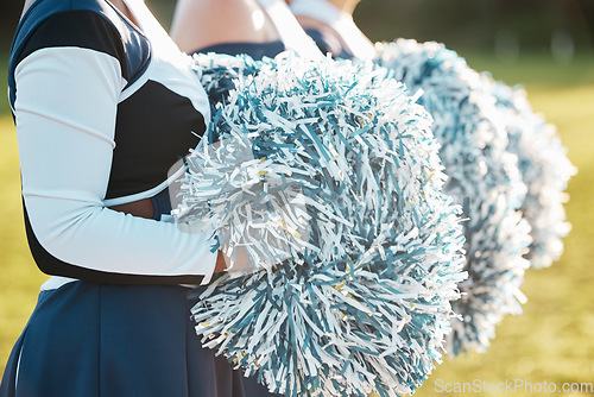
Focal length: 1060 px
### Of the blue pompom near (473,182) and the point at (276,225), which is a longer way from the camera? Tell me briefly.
The blue pompom near (473,182) is the more distant one.

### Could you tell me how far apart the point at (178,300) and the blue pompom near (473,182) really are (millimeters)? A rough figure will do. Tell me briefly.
435 millimeters

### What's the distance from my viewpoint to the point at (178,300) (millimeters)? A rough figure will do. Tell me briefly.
I'd estimate 949 millimeters.

